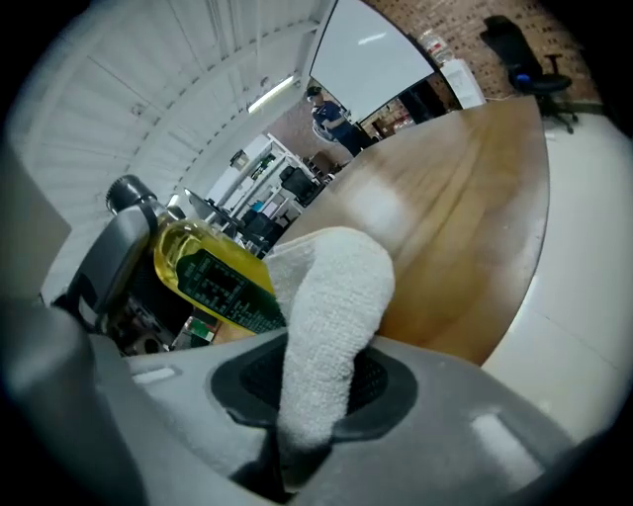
Find the distance between the point at x=373, y=123 and the camera. -> 2.18 metres.
Am I right that the point at x=339, y=156 is closer to the camera than the point at x=251, y=195, or not? (Y/N) -> N.
Check whether the distance from the camera to the point at x=263, y=179 exceeds 7 metres. (Y/N) -> N.
Taking depth into account, what's the distance between the point at x=317, y=184 and the point at x=220, y=130? -> 2.45 metres.
Find the depth of the point at x=192, y=167. -> 2.32 metres.
Range to the point at x=317, y=184? -> 2.70 metres.
Between the point at x=339, y=156 and the point at x=263, y=179, what's the distance? -> 2.88 metres.
How long would a straight line from the point at x=192, y=167 to the point at x=373, y=123 be? -> 3.75 metres.
